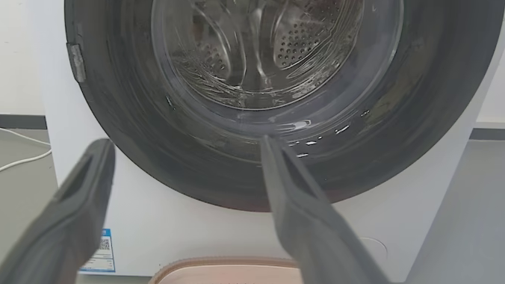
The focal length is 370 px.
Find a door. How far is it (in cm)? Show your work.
Location: (103, 14)
Endpoints: (66, 38), (497, 38)
Span in the image = 497 - 66 = 431 px
Actual span ~ 48.8 cm
Depth = focal length * actual span / span in the image = 370 * 48.8 / 431 = 41.9 cm
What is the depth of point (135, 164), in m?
0.547
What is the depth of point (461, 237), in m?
0.821
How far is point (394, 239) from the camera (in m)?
0.614
